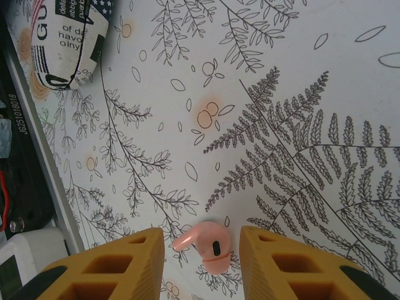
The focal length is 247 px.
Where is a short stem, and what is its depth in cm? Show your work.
Location: (203, 247)
Endpoints: (188, 230), (230, 259)
Size in the image = √((230 - 188)² + (259 - 230)²) = 51 px
True size ≈ 2.3 cm
Distance = focal length × true size / size in the image = 247 × 2.3 / 51 = 11.1 cm
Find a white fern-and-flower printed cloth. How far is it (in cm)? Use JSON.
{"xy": [282, 93], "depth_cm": 10.0}
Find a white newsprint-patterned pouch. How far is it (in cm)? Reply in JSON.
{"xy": [65, 37], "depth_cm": 13.4}
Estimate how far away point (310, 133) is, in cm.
9.5
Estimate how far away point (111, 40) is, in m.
0.156
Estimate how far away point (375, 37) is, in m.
0.084
